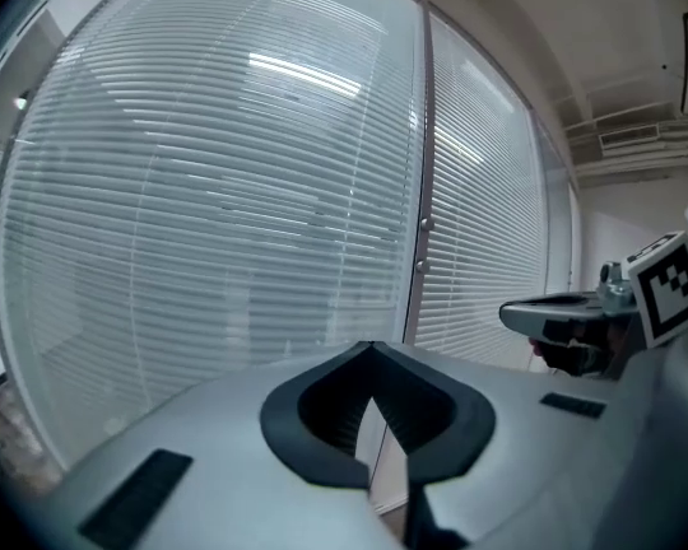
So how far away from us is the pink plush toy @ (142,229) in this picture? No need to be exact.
Not in view.
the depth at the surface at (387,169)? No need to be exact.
Around 353 millimetres.
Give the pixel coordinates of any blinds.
(215,186)
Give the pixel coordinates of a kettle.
Not in this picture.
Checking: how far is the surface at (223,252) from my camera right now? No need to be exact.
Around 275 millimetres.
